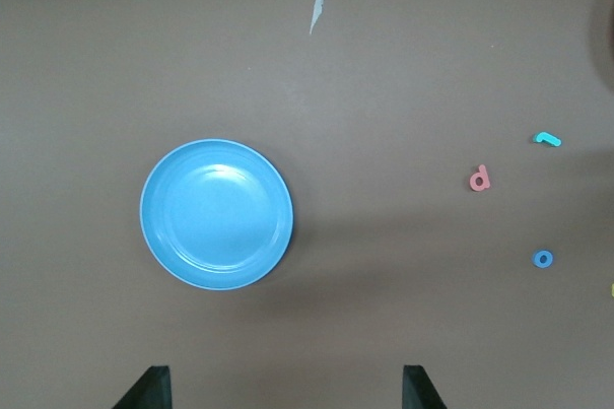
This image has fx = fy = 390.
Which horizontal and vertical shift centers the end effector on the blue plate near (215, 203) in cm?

Just 11.9 centimetres left and 6.0 centimetres up.

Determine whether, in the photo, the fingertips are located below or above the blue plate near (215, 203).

In the photo, the fingertips are below the blue plate near (215, 203).

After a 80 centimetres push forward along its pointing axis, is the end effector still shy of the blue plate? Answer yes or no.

No.

